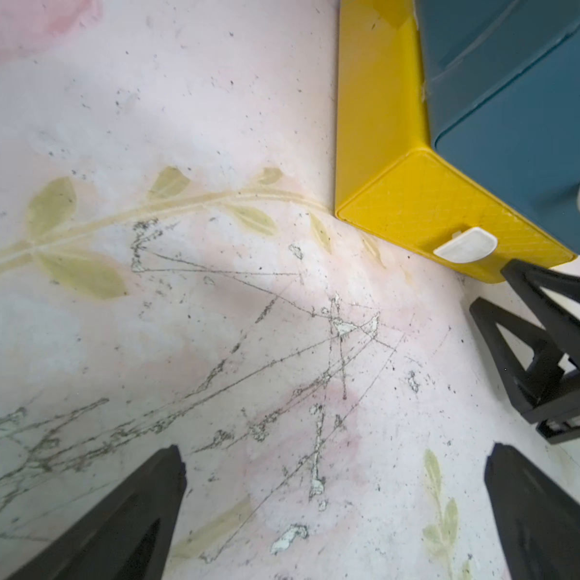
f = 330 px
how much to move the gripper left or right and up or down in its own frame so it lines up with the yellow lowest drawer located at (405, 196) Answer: Right: 4.0 centimeters and up: 4.5 centimeters.
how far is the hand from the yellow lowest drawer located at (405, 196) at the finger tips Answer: Approximately 13.9 centimeters.
